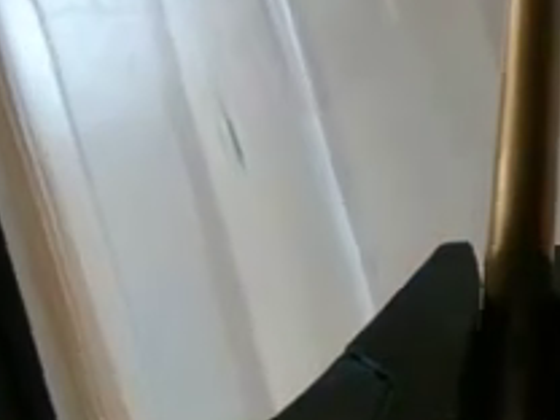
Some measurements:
nearer item, point (197, 262) vs point (90, 337) - point (197, 262)
point (189, 321) distance from lens - 24 cm
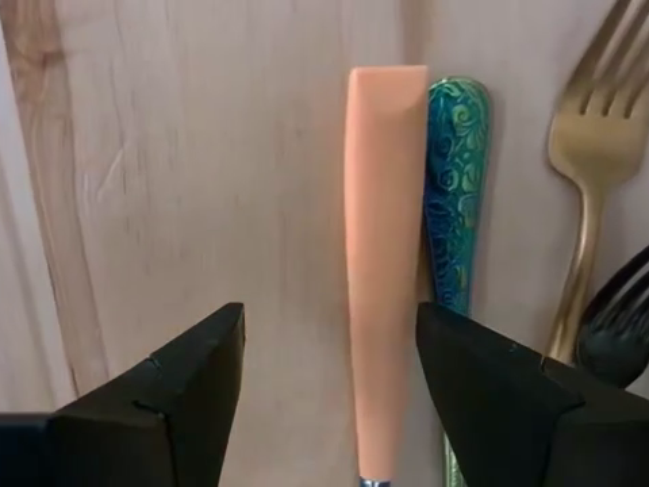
nearer item, point (569, 233) vs point (594, 437) - point (594, 437)
point (8, 234) distance from lens - 12 cm
